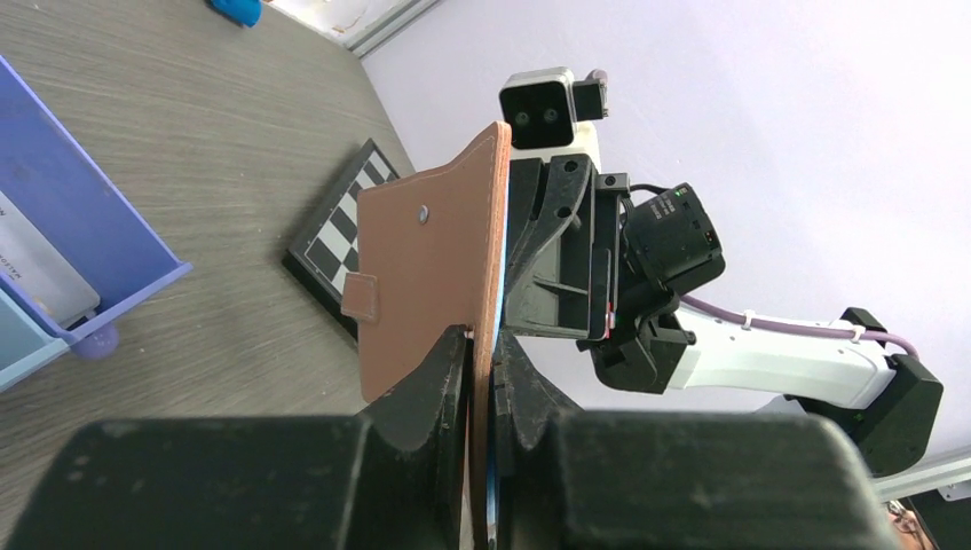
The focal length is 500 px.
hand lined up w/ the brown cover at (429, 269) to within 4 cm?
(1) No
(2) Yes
(2) Yes
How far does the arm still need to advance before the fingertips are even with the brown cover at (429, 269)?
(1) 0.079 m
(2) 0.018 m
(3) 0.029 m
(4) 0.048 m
(3) 0.029 m
